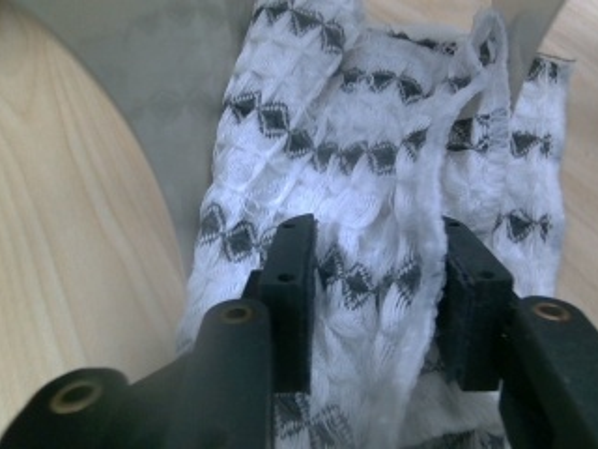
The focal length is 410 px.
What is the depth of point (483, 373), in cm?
7.5
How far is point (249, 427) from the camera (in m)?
0.046
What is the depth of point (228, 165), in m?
0.117
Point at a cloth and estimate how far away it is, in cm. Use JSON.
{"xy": [372, 139], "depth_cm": 13.0}
